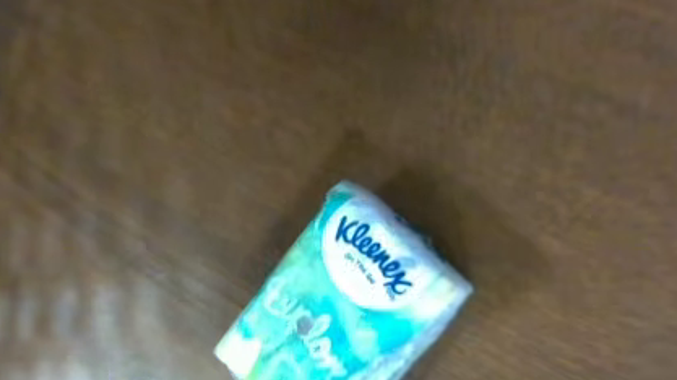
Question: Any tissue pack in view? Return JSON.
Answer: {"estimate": true}

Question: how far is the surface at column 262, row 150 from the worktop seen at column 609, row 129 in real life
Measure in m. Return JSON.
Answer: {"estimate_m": 0.121}

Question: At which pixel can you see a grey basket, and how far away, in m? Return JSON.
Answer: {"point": null, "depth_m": null}

